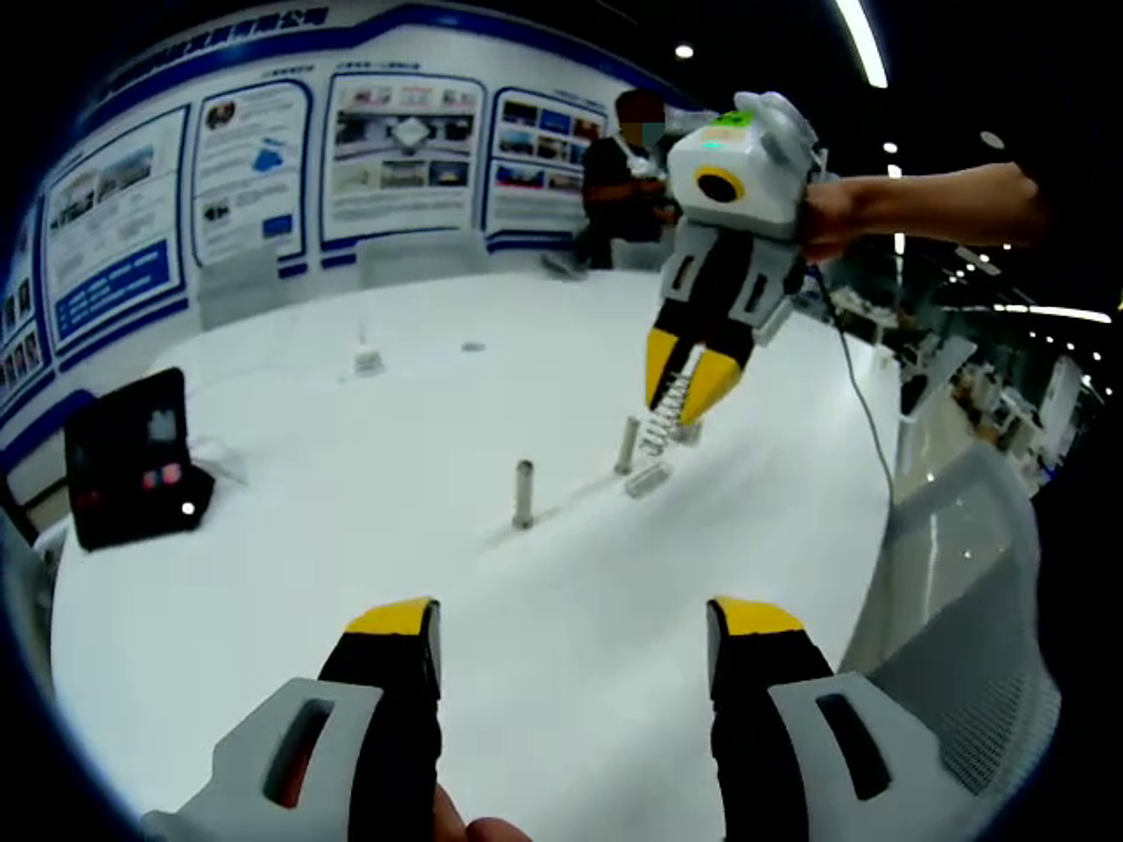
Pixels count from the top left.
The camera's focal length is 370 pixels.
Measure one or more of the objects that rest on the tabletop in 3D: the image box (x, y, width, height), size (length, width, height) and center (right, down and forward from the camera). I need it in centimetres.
1. small metal cylinder: [512, 460, 21, 70]; [1.3, 0.8, 5.7]; [-2.6, 5.7, 25.9] cm

